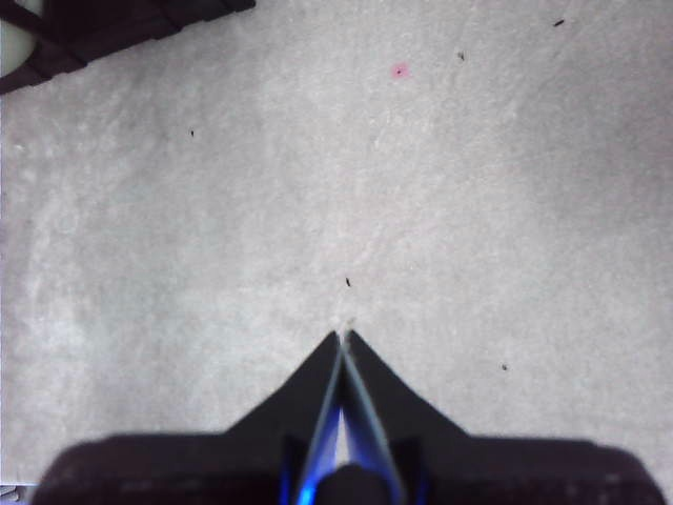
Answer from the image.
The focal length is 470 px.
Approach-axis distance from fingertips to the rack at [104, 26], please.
0.281 meters.
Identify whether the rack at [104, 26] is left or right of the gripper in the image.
Left.
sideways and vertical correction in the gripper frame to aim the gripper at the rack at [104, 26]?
Left 0.180 meters / up 0.100 meters.
